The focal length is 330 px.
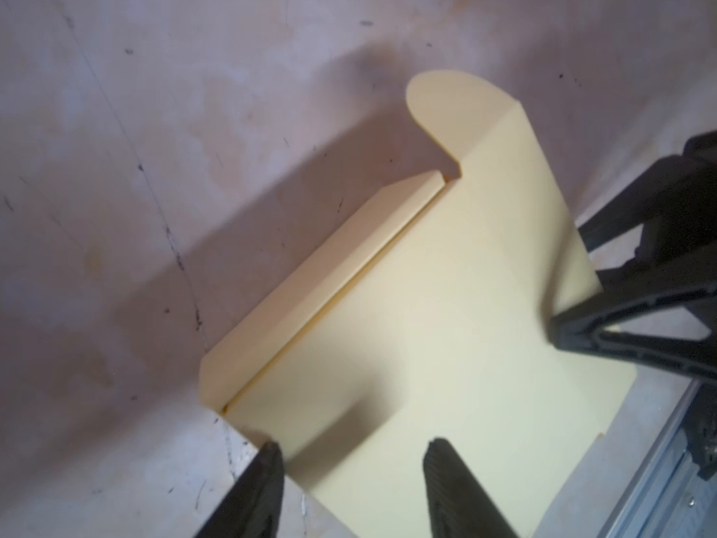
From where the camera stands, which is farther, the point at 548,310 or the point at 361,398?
the point at 548,310

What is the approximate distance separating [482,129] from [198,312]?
11.9cm

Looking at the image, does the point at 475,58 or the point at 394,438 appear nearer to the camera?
the point at 394,438

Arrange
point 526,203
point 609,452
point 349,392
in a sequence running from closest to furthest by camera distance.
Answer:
point 349,392, point 526,203, point 609,452

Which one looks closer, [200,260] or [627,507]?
[200,260]

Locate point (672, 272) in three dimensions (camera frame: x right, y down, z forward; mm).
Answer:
(112, 1, 118)

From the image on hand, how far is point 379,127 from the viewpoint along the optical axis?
14.7 cm

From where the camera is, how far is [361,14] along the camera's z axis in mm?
140

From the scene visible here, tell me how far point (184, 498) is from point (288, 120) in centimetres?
14.0

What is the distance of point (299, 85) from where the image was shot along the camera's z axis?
13.0 cm

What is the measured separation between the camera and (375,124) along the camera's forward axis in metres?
0.15

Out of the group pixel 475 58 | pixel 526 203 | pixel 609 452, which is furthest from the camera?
pixel 609 452

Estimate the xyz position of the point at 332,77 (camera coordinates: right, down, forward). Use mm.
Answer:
(-11, -74, 136)

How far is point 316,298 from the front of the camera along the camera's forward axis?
0.327 feet

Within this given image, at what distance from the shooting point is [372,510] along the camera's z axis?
10.9 centimetres

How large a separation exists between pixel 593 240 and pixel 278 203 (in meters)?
0.14

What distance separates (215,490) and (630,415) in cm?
31.1

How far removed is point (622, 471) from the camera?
26.7 cm

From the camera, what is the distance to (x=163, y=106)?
0.11 m

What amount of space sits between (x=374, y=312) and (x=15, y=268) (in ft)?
0.36

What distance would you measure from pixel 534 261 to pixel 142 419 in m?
0.15

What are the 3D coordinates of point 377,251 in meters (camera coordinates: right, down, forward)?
(0.006, -0.005, 0.105)

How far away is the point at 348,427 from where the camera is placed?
103 millimetres
